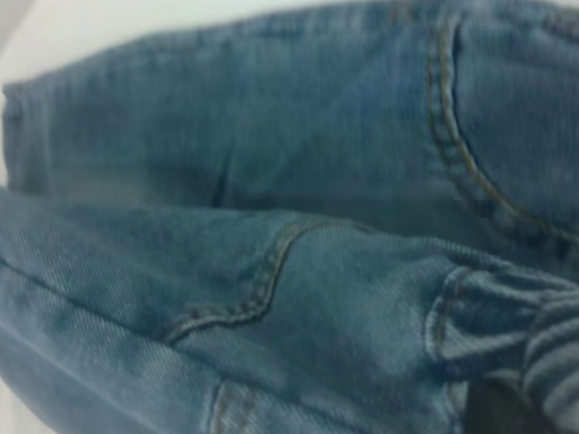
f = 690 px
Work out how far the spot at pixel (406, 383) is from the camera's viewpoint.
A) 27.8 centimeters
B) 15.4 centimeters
B) 15.4 centimeters
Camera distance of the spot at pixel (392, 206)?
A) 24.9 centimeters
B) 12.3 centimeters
A) 24.9 centimeters
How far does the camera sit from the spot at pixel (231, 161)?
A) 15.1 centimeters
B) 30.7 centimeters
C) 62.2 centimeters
B) 30.7 centimeters
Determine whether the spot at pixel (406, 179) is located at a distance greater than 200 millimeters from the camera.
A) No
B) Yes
B) Yes
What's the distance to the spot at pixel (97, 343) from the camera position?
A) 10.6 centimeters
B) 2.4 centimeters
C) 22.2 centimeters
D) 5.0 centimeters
C) 22.2 centimeters
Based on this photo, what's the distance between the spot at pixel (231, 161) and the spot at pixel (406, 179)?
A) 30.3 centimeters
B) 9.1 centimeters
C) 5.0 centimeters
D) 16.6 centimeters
B) 9.1 centimeters
